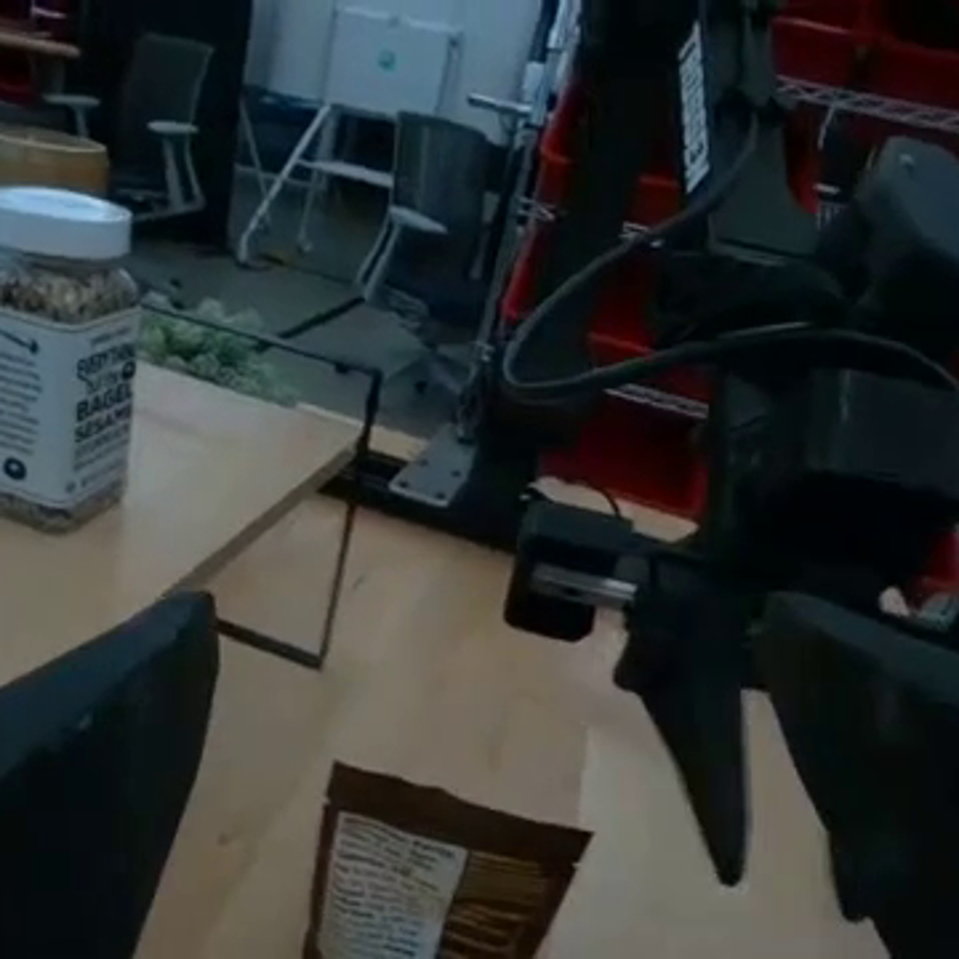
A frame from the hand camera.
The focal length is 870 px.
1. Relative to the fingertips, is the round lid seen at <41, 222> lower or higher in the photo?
In the photo, the round lid seen at <41, 222> appears higher than the fingertips.
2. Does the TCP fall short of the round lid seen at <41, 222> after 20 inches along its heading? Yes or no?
no
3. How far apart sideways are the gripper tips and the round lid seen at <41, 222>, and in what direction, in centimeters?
From here, 12.5 centimeters left.
